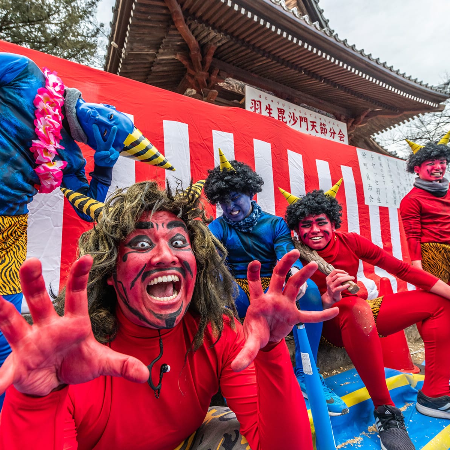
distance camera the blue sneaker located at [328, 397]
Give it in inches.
Maybe 55.7 in.
